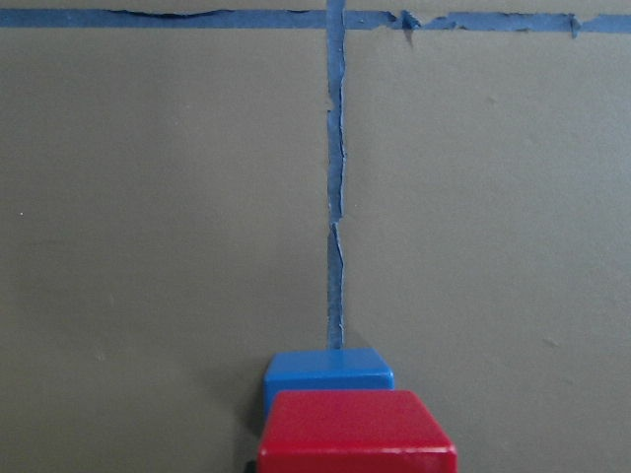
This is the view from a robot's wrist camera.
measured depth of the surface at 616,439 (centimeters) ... 23
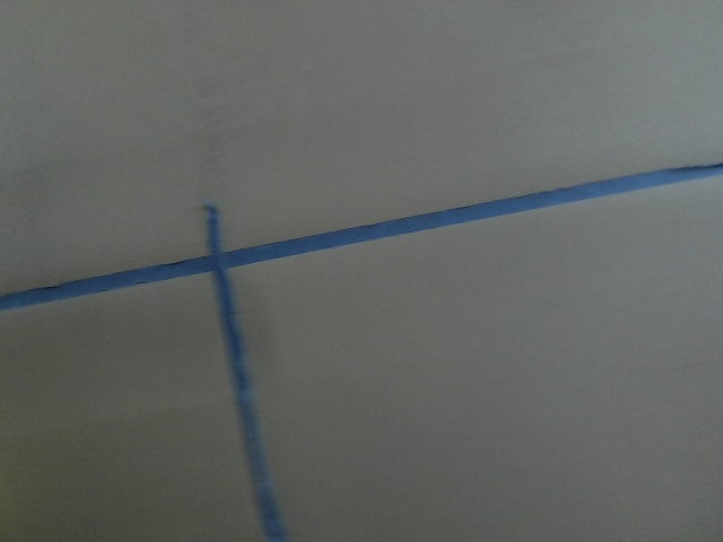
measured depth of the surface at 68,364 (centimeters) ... 31
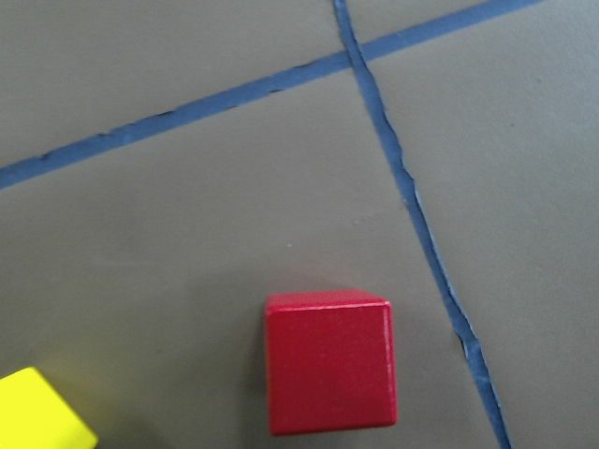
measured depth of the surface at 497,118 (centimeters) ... 23
